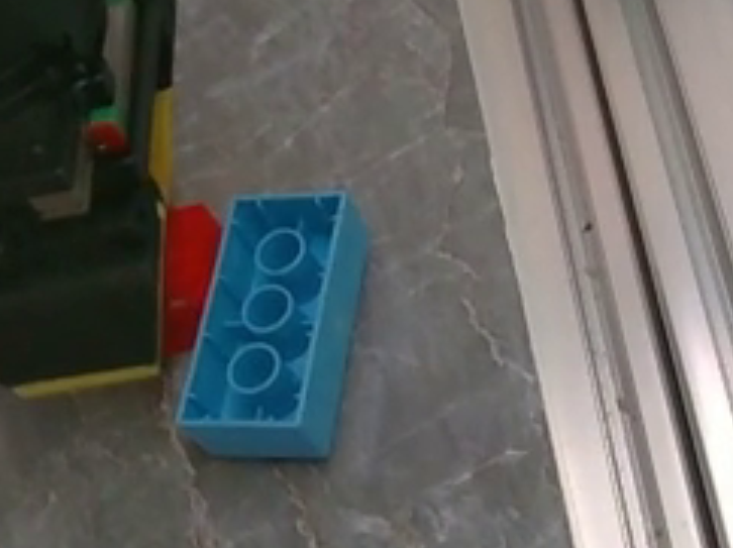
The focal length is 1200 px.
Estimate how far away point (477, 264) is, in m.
0.304
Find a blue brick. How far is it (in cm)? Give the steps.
Position in the image: (274, 322)
Opposite edges: (250, 459), (299, 194)
Span in the image = √((299 - 250)² + (459 - 194)²) = 269 px
Actual span ≈ 6.7 cm
Depth = focal length × actual span / span in the image = 1200 × 6.7 / 269 = 29.9 cm
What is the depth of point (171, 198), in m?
0.341
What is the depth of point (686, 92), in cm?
31.4
